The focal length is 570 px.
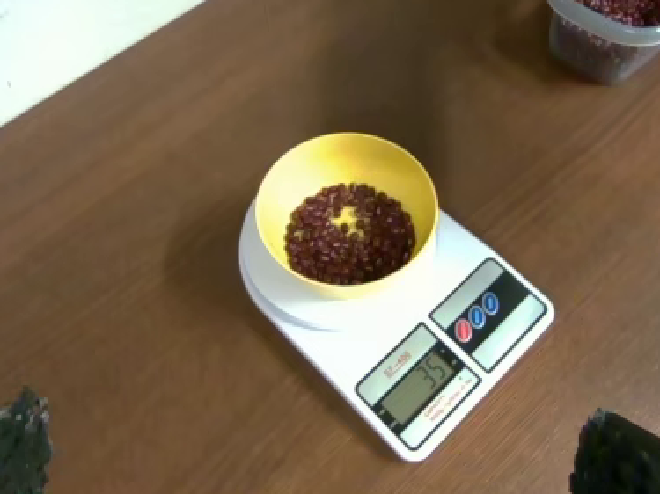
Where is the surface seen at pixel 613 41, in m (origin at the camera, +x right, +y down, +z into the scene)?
(0.230, -0.167, 0.461)

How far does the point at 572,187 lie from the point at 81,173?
428 mm

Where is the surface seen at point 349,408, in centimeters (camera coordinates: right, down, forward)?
(1.3, 11.1, 39.5)

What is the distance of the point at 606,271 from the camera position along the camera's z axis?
1.428ft

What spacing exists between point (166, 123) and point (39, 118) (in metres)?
0.129

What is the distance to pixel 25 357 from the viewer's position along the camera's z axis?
16.84 inches

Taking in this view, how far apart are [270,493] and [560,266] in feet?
0.881

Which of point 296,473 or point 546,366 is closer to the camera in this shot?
point 296,473

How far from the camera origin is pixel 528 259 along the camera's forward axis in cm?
44.4

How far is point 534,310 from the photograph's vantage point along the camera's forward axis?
15.99 inches

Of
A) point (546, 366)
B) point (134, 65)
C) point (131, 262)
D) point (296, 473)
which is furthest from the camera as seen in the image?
point (134, 65)

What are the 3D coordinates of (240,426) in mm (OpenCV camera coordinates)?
(-62, 123, 394)

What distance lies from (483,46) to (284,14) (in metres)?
0.210

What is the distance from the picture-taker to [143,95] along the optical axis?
0.554 meters

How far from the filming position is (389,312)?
39.7 cm

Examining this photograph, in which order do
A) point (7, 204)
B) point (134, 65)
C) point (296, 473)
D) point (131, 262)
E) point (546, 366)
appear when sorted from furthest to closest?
point (134, 65), point (7, 204), point (131, 262), point (546, 366), point (296, 473)

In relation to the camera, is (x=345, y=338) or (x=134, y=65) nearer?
(x=345, y=338)

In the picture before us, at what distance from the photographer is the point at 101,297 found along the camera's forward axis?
1.471 feet

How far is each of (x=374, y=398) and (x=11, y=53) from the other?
0.440 m

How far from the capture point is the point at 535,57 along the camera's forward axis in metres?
0.549

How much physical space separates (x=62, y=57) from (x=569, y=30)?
0.473 meters

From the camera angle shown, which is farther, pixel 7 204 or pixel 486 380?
pixel 7 204

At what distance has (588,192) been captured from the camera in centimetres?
47.0
